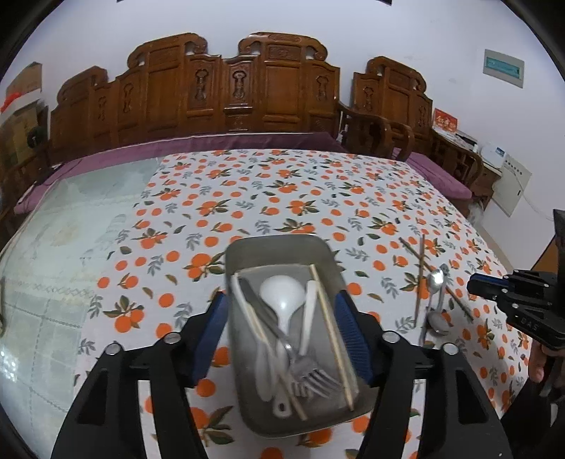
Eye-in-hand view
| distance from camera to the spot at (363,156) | 67.2 centimeters |
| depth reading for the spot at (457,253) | 35.2 centimeters |
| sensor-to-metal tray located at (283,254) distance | 28.0 centimeters |
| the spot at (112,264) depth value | 26.0 centimeters |
